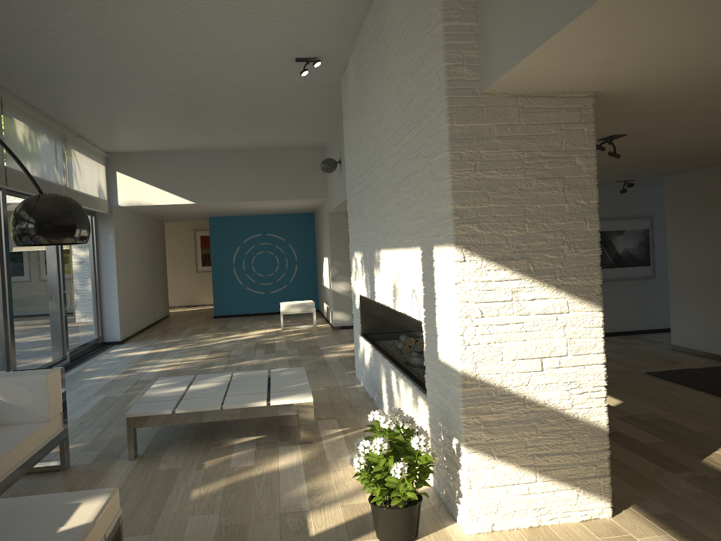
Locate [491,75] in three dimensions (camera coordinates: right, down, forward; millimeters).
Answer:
(550, -785, 2615)

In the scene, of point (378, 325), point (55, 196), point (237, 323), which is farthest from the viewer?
point (237, 323)

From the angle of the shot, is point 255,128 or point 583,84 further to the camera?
point 255,128

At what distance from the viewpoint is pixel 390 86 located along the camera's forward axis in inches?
155

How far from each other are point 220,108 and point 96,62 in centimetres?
200

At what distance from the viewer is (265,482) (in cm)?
355

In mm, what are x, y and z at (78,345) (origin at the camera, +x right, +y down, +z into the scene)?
(-3984, 1173, 8821)

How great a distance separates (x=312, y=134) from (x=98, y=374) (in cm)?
443

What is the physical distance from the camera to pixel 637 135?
13.5 feet

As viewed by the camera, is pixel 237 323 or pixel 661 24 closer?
pixel 661 24

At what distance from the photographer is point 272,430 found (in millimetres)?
4609

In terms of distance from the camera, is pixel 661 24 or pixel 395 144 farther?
pixel 395 144

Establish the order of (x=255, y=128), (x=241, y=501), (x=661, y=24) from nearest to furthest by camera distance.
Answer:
(x=661, y=24)
(x=241, y=501)
(x=255, y=128)

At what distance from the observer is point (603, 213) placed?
819cm

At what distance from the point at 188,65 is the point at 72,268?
4.37 meters

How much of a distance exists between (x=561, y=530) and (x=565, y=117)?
1.84m

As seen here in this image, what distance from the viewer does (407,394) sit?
12.8 ft

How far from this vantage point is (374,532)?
9.35 feet

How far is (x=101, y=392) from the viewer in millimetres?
6272

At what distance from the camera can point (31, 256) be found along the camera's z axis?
704cm

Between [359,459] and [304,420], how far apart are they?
1609mm

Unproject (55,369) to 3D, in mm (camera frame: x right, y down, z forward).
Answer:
(-1886, 661, 3857)

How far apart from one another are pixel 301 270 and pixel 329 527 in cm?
1097
